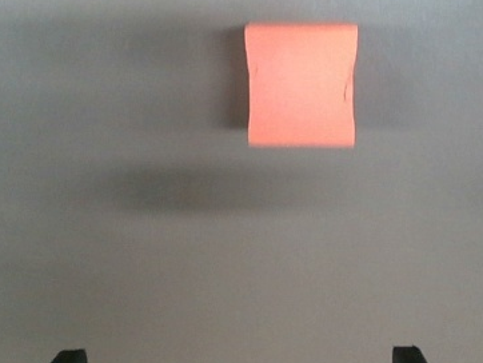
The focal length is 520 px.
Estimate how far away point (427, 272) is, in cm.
36.2
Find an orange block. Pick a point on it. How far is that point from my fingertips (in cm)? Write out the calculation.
Where the fingertips would meet: pixel (241, 356), depth: about 16.4 cm
Orange block: pixel (300, 63), depth: about 27.1 cm
Ahead = object depth - fingertip depth = 27.1 - 16.4 = 10.7 cm
Right of the fingertips: about 2.4 cm
Down from the fingertips: about -11.5 cm
Distance = sqrt(ahead^2 + right^2 + down^2) = sqrt(10.7^2 + 2.4^2 + (-11.5)^2) = 15.9 cm
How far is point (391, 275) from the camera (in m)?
0.364
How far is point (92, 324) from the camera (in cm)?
38.4
